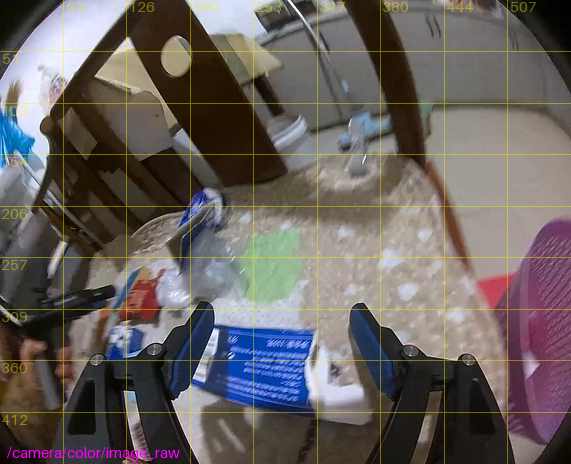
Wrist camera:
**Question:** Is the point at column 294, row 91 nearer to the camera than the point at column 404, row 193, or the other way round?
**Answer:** The point at column 404, row 193.

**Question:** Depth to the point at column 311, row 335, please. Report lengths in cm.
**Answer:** 13.1 centimetres.

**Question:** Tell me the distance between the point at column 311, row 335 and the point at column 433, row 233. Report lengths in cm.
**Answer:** 10.7 centimetres.

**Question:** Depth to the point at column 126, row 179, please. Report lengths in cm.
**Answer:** 31.8 centimetres.

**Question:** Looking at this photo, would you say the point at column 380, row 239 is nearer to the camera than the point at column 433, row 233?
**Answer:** No.

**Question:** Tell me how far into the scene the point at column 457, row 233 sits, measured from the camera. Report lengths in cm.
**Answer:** 13.0 centimetres.

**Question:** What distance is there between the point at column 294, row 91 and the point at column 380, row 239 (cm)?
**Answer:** 136.5 centimetres.

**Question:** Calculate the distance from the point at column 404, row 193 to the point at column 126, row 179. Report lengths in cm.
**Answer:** 43.0 centimetres.

